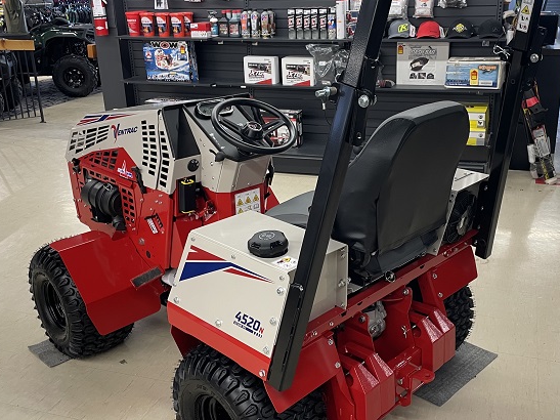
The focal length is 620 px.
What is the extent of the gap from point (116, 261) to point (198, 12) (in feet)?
12.2

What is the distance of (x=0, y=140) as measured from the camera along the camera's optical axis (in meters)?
7.19

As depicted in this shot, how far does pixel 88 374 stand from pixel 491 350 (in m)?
1.84

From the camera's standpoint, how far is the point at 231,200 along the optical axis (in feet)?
8.76

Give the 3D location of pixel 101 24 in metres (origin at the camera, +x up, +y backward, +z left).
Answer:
(1.80, -6.07, 1.72)

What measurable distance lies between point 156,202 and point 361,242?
44.9 inches

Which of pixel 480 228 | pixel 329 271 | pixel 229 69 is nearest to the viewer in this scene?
pixel 329 271

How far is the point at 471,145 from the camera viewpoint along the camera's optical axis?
205 inches

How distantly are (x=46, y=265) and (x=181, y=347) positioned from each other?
93 centimetres

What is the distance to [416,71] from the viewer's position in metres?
5.13

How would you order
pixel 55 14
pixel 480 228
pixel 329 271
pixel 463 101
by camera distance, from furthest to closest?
pixel 55 14
pixel 463 101
pixel 480 228
pixel 329 271

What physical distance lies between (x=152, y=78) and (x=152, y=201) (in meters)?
3.65

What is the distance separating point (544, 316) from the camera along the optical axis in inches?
123

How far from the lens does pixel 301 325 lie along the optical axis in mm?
1737

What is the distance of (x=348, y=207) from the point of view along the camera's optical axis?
6.17 ft

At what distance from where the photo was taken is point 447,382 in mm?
2631

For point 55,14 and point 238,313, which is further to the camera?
point 55,14

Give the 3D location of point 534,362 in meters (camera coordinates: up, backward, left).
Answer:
(-0.68, -2.75, -1.15)

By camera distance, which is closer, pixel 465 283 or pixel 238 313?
pixel 238 313

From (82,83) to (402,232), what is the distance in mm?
8888

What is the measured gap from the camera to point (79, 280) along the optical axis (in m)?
2.74

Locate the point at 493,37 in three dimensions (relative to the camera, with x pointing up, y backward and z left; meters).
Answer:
(1.35, -4.77, -1.67)

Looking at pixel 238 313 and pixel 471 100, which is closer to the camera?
pixel 238 313
